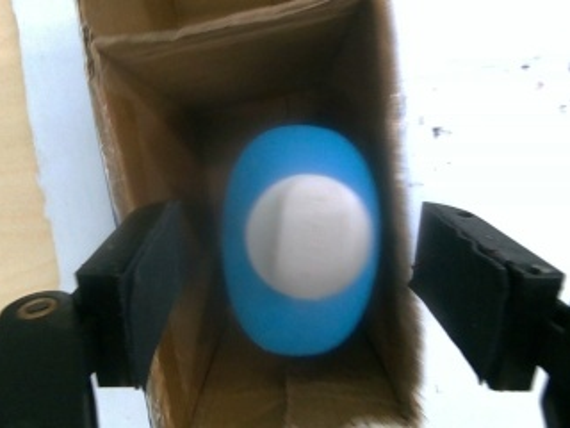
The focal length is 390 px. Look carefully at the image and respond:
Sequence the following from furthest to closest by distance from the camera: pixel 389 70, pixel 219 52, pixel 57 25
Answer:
pixel 57 25 → pixel 219 52 → pixel 389 70

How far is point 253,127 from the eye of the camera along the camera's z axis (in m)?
0.282

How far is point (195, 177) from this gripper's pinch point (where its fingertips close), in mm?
141

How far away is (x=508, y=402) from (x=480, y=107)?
8.87 inches

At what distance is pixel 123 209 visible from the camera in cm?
12.7

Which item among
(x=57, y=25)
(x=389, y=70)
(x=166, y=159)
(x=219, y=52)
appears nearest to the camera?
(x=389, y=70)

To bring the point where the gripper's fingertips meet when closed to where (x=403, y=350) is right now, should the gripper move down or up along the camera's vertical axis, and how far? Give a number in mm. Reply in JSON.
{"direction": "down", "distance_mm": 40}

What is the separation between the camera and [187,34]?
0.130 m

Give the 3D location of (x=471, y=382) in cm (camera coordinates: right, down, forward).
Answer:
(14.3, 13.0, 30.6)

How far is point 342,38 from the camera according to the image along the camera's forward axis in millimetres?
166

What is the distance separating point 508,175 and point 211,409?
10.18 inches

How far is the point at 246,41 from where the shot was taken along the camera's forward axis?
14.7 centimetres

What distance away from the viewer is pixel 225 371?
0.188 m

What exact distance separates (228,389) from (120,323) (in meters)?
0.124

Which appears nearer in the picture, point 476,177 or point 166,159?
point 166,159

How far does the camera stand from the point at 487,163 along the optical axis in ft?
0.955

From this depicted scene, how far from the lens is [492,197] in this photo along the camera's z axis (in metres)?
0.293

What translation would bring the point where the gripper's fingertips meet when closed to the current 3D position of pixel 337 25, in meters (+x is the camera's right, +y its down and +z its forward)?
(0.018, -0.080, 0.036)

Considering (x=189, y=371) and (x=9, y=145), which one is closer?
(x=189, y=371)

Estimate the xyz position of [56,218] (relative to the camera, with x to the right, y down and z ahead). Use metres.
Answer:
(-0.186, 0.004, 0.302)

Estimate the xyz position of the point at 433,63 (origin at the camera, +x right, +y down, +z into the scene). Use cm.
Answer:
(10.6, -10.8, 28.4)

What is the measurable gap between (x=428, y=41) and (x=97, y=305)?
0.291m

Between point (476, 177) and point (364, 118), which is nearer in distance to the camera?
point (364, 118)

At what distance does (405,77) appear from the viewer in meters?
0.284

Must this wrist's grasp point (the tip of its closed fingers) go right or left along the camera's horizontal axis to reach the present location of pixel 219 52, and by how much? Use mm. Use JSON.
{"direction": "left", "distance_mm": 28}

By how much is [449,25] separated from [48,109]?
308mm

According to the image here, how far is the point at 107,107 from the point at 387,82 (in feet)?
0.307
